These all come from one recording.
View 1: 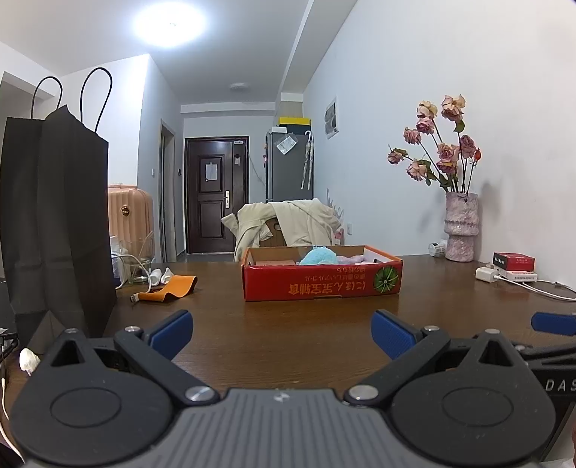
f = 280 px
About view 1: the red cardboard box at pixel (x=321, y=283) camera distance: 0.52 m
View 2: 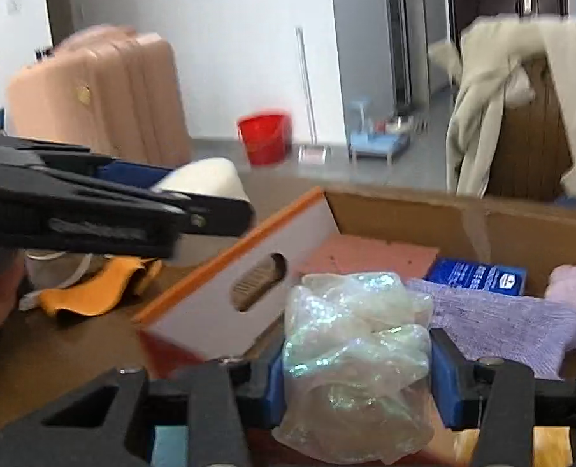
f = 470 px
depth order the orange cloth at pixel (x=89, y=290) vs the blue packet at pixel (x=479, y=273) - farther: the orange cloth
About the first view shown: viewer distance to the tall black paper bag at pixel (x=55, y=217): 0.25 m
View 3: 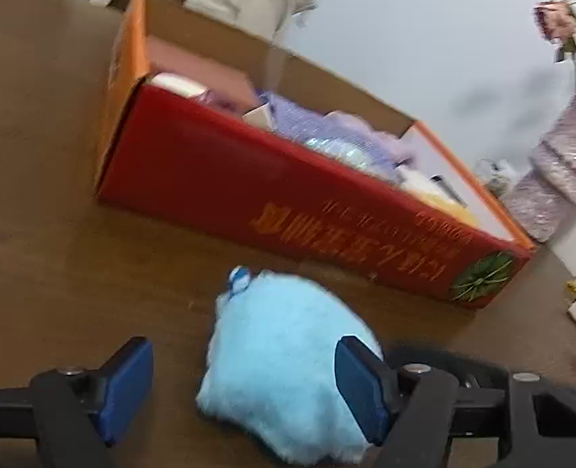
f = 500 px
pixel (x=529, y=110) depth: 0.93 m
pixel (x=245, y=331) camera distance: 0.18 m
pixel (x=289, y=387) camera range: 0.17 m
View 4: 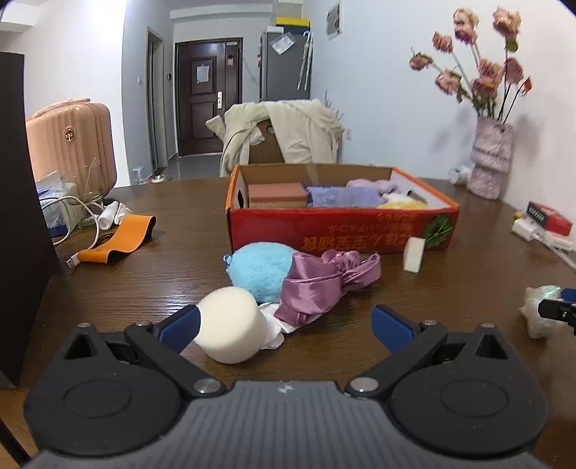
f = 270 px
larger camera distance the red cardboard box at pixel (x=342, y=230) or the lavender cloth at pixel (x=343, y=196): the lavender cloth
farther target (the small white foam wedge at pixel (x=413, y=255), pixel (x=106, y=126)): pixel (x=106, y=126)
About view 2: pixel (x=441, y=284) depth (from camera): 0.32 m
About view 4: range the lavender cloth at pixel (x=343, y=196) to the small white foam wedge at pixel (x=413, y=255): 0.16 m
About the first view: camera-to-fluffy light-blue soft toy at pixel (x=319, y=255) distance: 0.64 m
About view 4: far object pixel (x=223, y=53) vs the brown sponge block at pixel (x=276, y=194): pixel (x=223, y=53)
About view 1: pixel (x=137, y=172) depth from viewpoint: 2.62 m
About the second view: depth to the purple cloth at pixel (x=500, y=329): 0.27 m
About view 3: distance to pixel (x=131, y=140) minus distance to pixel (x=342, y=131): -0.20 m
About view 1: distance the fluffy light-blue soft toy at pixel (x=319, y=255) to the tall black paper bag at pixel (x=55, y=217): 0.52 m
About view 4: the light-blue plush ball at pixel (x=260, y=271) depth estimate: 0.26 m
